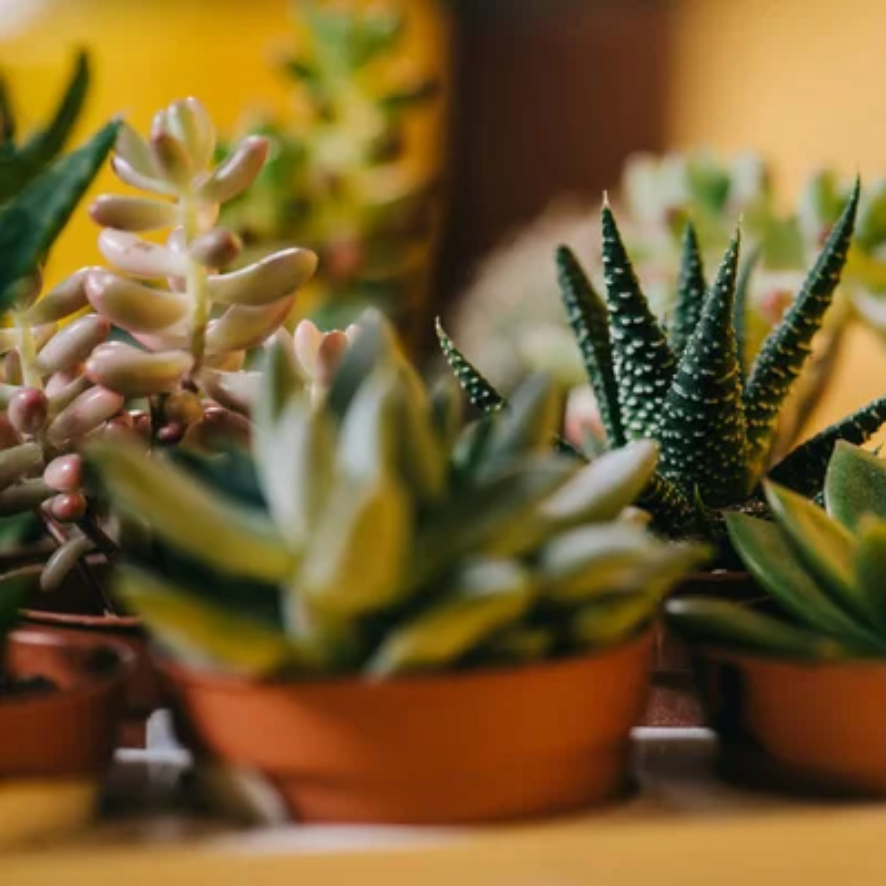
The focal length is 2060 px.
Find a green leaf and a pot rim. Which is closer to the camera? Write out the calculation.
Green leaf: at (796, 337), depth: about 35.3 cm
Pot rim: at (406, 678), depth: about 26.2 cm
Comparison: 26.2 < 35.3
Answer: pot rim
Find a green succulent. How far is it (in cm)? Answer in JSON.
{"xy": [386, 530], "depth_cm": 25.3}
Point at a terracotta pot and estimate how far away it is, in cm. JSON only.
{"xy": [428, 736], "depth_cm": 26.5}
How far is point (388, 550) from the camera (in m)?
0.255
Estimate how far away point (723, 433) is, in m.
0.343
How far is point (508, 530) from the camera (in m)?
0.267
